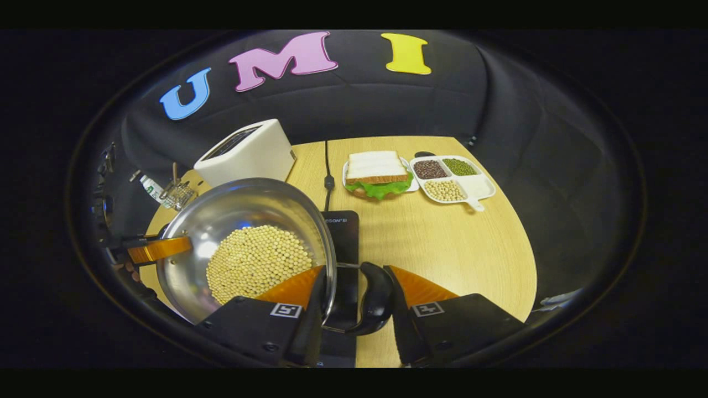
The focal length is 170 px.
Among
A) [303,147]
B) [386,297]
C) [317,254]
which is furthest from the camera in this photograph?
[303,147]

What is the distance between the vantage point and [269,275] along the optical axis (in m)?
0.16

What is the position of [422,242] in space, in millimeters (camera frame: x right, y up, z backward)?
(93, -48, -213)

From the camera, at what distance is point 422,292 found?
0.09 m

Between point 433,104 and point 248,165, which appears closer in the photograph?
point 248,165

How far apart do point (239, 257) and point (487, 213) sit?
405 mm

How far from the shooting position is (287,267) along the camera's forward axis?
0.564 feet

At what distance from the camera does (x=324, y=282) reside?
11.2cm

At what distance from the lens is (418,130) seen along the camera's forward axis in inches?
20.56

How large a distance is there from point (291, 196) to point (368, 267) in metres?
0.11

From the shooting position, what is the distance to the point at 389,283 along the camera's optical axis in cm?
10.7

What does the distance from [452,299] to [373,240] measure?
16.3 centimetres

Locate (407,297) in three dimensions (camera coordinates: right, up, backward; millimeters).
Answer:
(32, -58, -83)

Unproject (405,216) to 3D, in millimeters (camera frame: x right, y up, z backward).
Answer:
(75, -8, -242)

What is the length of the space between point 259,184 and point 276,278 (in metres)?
0.13

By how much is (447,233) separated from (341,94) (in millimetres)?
541

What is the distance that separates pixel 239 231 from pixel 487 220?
15.84 inches

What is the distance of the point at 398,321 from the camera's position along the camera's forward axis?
2.73 inches

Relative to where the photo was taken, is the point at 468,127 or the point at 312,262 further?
the point at 468,127

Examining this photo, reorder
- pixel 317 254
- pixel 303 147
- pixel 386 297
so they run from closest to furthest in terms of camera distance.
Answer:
pixel 386 297 < pixel 317 254 < pixel 303 147

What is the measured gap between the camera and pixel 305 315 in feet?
0.22

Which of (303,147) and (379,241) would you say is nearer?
(379,241)

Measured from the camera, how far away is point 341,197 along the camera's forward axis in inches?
10.99
